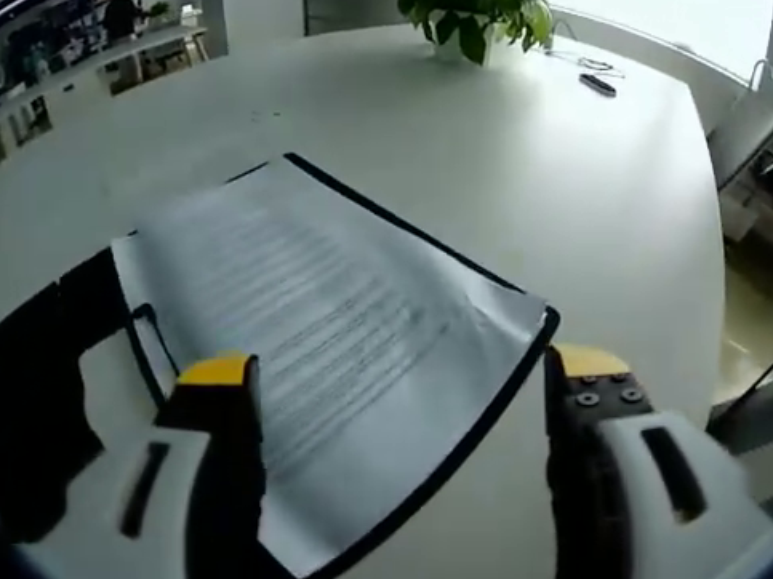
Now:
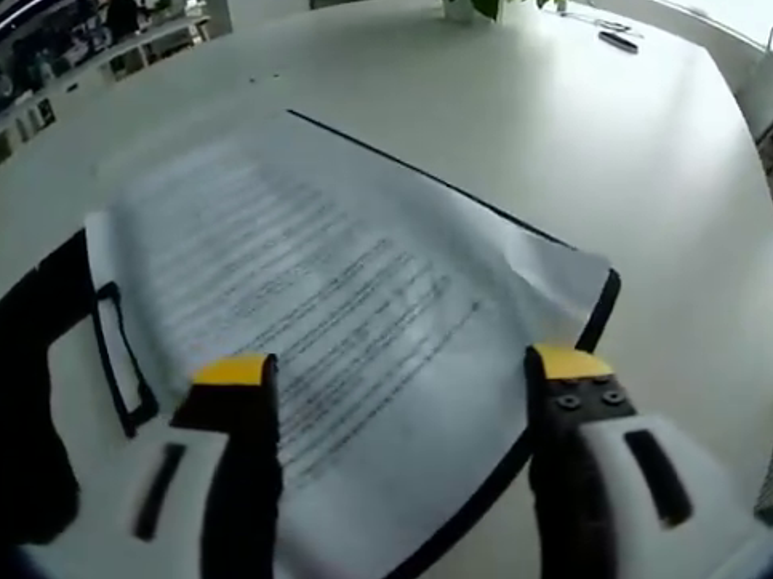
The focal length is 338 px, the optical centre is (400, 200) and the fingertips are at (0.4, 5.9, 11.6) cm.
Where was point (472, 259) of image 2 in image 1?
[442, 297]
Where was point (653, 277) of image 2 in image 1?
[605, 311]
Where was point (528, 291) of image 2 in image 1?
[486, 321]
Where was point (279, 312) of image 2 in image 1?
[290, 332]
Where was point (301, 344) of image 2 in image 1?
[308, 356]
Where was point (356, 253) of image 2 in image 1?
[353, 288]
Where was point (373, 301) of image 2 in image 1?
[367, 326]
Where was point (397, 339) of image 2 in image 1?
[384, 354]
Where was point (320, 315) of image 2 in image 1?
[325, 335]
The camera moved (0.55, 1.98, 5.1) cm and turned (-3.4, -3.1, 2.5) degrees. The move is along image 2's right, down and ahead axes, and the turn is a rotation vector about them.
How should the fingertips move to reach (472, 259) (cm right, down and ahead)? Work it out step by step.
Same point in image 1: (442, 297)
Lens distortion: too large to triangulate
Depth by eye ≈ 15.5 cm
Right of the camera = (x - centre x) × depth / focal length = (472 - 400) × 15.5 / 338 = 3.3 cm
Down from the camera = (y - centre y) × depth / focal length = (259 - 200) × 15.5 / 338 = 2.7 cm
From the fingertips = (right, down, depth) - fingertips = (3.3, 2.7, 15.5) - (0.4, 5.9, 11.6) = (2.9, -3.2, 3.9) cm
Between the fingers? no
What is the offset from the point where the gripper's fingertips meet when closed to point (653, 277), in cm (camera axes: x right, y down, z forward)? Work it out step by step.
Same point in image 1: (605, 311)
Lens distortion: too large to triangulate
Depth by eye ≈ 14.9 cm
Right of the camera ≈ 14.4 cm
Down from the camera ≈ 4.4 cm
From the fingertips = (right, down, depth) - fingertips = (14.4, 4.4, 14.9) - (0.4, 5.9, 11.6) = (14.0, -1.5, 3.3) cm
Between the fingers? no
